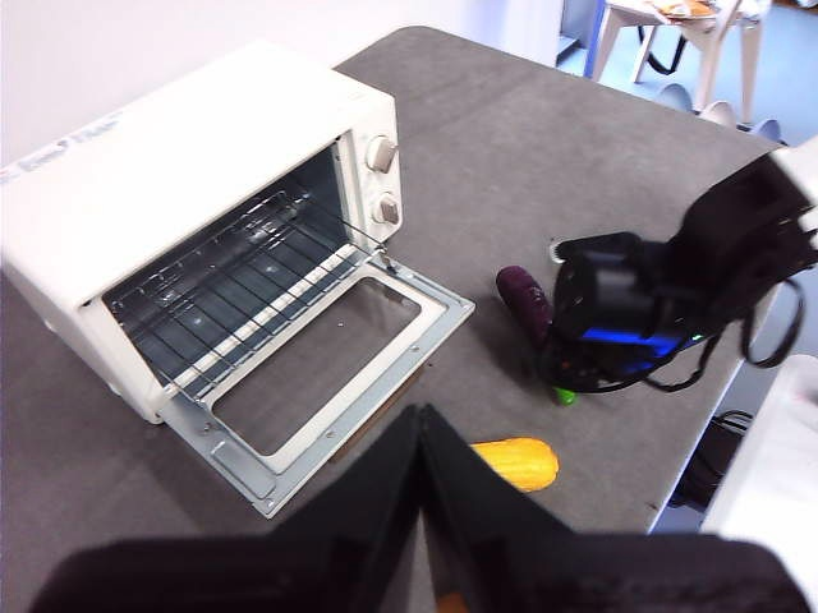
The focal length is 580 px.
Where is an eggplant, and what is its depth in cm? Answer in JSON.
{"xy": [523, 296], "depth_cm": 61.6}
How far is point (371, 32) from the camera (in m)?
1.076
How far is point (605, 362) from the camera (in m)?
0.471
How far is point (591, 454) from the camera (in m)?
0.547
